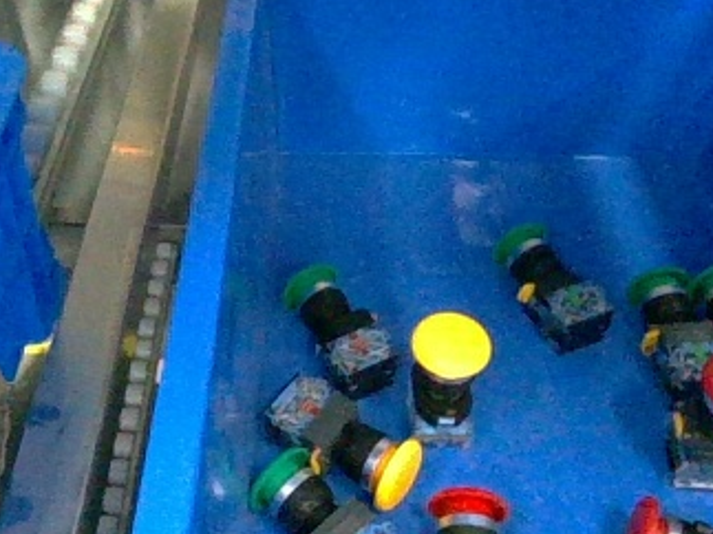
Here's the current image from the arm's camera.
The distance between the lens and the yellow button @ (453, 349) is 47cm.
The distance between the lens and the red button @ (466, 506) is 44cm.
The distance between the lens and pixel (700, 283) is 56cm.
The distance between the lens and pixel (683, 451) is 48cm.
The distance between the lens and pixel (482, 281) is 59cm.
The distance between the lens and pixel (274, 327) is 54cm.
